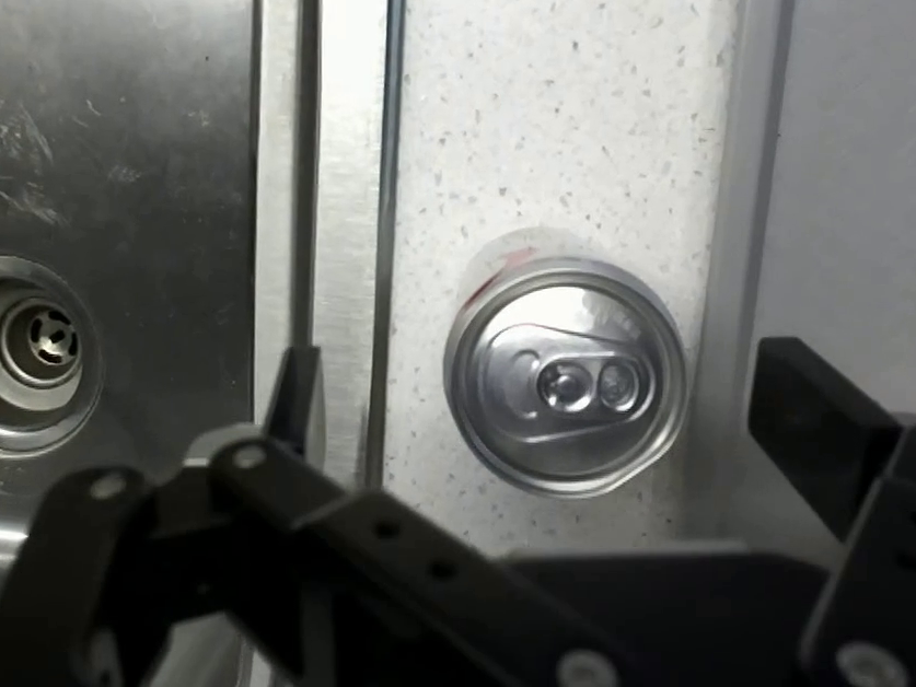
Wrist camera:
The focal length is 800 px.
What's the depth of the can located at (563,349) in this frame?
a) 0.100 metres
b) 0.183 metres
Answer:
b) 0.183 metres
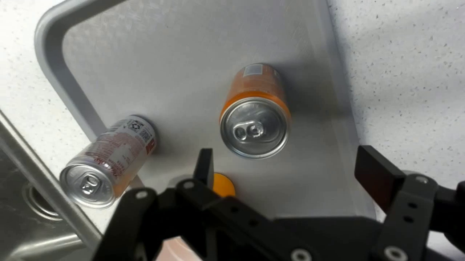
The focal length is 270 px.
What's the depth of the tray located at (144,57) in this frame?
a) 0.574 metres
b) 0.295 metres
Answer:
b) 0.295 metres
